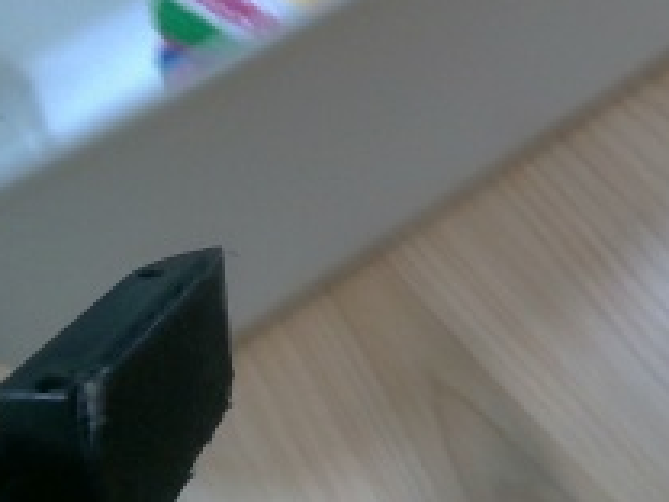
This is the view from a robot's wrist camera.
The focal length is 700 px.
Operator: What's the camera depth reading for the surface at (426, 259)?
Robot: 20.0 cm
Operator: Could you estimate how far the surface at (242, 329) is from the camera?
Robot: 20.2 cm
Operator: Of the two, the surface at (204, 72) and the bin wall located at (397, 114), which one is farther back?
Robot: The bin wall located at (397, 114)
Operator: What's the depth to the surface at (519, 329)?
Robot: 17.9 cm
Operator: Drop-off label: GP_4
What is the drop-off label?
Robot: The drop-off label is GP_4.
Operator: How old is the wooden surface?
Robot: I can't tell the age of the wooden surface from this photo.
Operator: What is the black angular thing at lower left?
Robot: A gripper finger
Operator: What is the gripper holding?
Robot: Nothing that can be seen
